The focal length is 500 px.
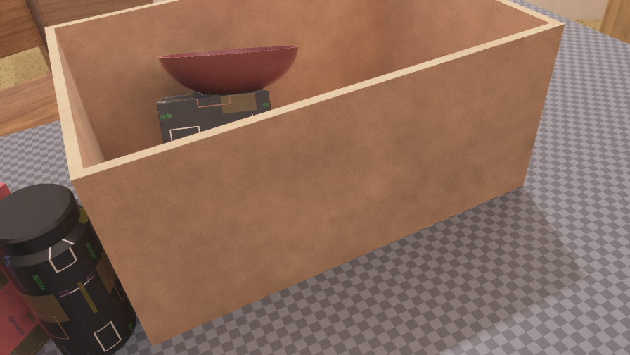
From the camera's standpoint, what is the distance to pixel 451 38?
0.523 meters

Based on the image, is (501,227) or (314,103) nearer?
(314,103)

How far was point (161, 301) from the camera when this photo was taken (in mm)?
371

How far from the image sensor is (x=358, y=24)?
614mm

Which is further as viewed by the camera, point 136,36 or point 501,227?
point 136,36

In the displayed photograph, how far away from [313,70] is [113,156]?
0.258 metres

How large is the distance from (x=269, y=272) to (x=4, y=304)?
0.632 ft

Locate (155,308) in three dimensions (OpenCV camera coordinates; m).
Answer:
(-0.119, 0.098, 0.373)

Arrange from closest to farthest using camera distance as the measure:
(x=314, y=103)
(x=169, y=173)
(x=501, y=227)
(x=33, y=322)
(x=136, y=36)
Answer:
1. (x=169, y=173)
2. (x=314, y=103)
3. (x=33, y=322)
4. (x=501, y=227)
5. (x=136, y=36)

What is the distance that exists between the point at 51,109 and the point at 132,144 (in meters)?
1.056

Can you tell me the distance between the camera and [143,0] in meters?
2.152

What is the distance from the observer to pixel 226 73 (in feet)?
1.361

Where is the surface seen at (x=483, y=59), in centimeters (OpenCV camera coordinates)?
(12.8, -9.0, 38.2)

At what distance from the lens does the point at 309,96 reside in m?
0.641

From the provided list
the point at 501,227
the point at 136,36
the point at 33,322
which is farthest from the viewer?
the point at 136,36

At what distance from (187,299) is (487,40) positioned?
356mm

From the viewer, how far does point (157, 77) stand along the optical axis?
538 mm

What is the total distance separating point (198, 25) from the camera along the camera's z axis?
52.7 cm

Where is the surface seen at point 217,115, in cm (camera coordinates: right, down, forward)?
(-8.4, -5.3, 43.3)

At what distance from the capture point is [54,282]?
1.060 ft

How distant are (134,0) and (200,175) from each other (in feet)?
6.832

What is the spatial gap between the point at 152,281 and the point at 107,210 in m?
0.073
